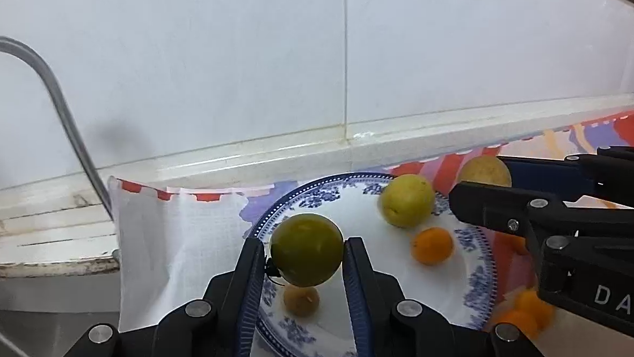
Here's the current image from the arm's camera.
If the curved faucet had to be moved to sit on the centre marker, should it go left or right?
right
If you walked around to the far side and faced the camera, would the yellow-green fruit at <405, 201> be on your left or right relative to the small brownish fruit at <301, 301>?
left
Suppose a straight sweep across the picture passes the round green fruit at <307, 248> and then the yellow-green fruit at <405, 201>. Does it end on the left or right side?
right
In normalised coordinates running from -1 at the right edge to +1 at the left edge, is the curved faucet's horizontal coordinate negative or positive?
positive
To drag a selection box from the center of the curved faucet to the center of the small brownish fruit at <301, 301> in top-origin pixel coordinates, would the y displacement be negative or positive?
positive
